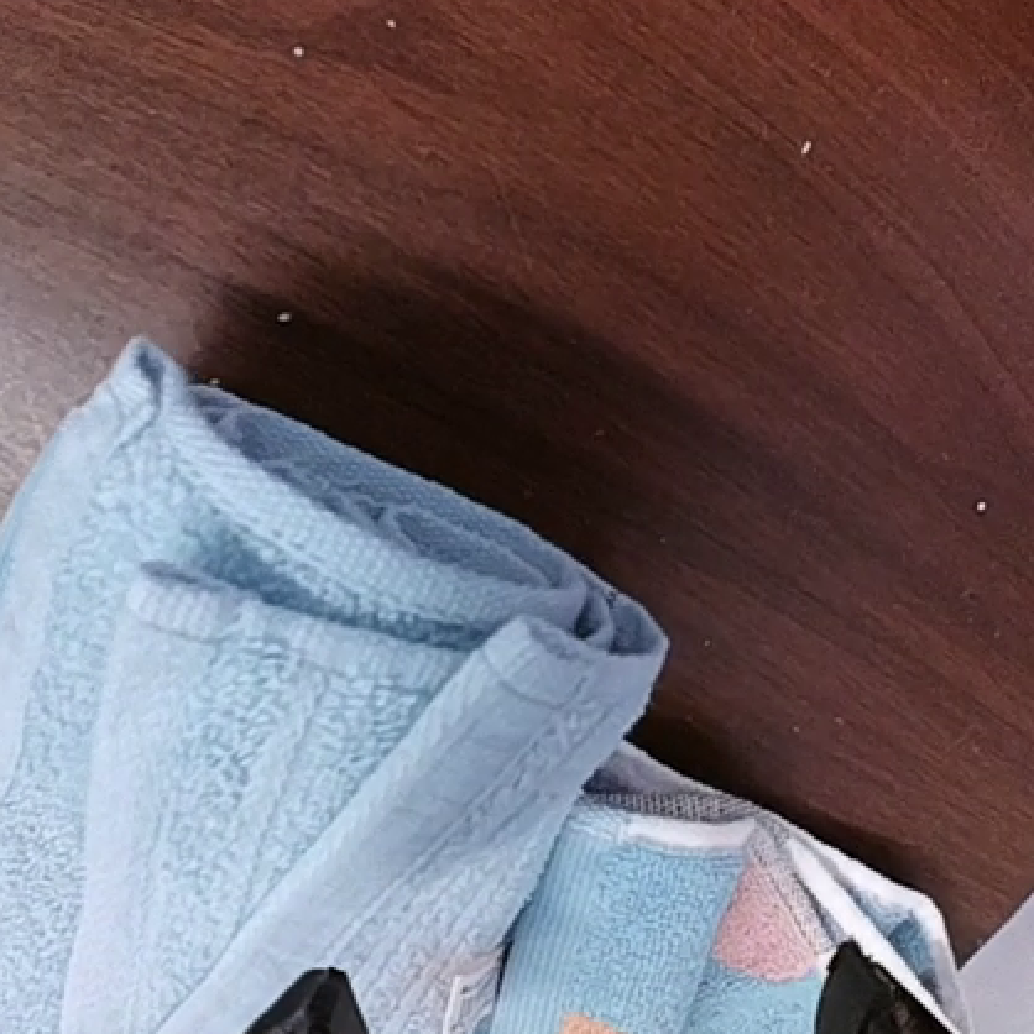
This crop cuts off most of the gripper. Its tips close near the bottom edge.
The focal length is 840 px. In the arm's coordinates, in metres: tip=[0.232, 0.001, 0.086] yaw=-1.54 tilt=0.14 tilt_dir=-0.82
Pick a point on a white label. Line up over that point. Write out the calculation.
White label: pixel (473, 993)
Where the gripper would land: (567, 833)
Error right in the picture ≈ -0.018 m
Error up in the picture ≈ -0.042 m
Picture right, in the arm's axes = (cos(yaw), sin(yaw)) = (cos(-1.54), sin(-1.54)) = (0.031, -1.000)
Picture up, in the arm's axes = (-sin(yaw), cos(yaw)) = (1.000, 0.031)
Move = error right × picture right + error up × picture up = -0.018 × (0.031, -1.000) + (-0.042) × (1.000, 0.031) = (-0.043, 0.017) m
New position = tip + move = (0.232, 0.001) + (-0.043, 0.017) = (0.189, 0.018) m
Distance to move = √((-0.043)² + 0.017²) = 0.046 m
Lined up before moving (within 0.02 m)? 0.046 ≥ 0.02, so no
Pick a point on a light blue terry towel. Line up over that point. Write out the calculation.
Light blue terry towel: pixel (280, 708)
Where the gripper would land: (567, 833)
Error right in the picture ≈ -0.036 m
Error up in the picture ≈ 0.034 m
Picture right, in the arm's axes = (cos(yaw), sin(yaw)) = (cos(-1.54), sin(-1.54)) = (0.031, -1.000)
Picture up, in the arm's axes = (-sin(yaw), cos(yaw)) = (1.000, 0.031)
Move = error right × picture right + error up × picture up = -0.036 × (0.031, -1.000) + 0.034 × (1.000, 0.031) = (0.033, 0.037) m
New position = tip + move = (0.232, 0.001) + (0.033, 0.037) = (0.265, 0.038) m
Distance to move = √(0.033² + 0.037²) = 0.050 m
Lined up before moving (within 0.02 m)? 0.050 ≥ 0.02, so no
